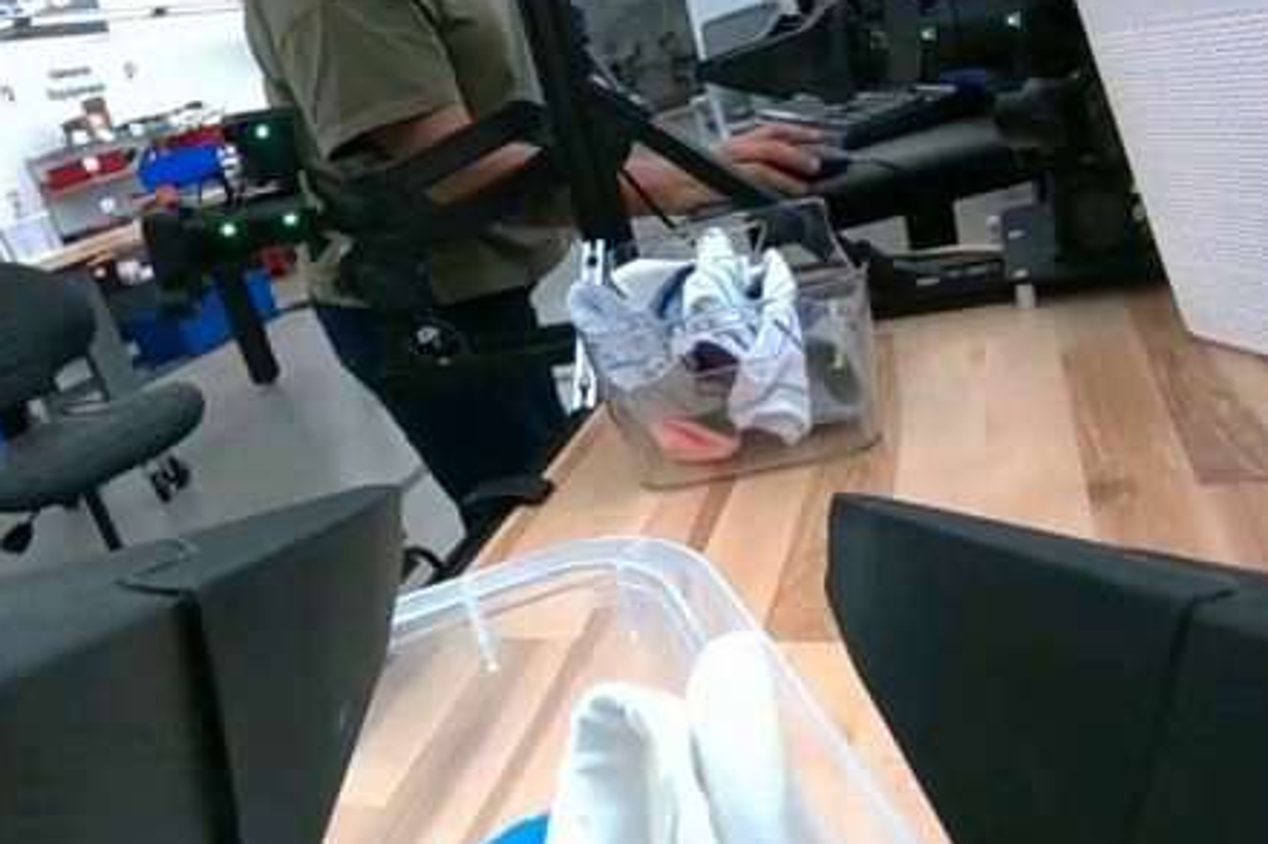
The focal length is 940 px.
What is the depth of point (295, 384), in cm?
465.5
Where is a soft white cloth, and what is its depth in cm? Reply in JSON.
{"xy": [670, 810], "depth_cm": 12.6}
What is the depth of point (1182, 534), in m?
0.389
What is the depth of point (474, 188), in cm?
86.4
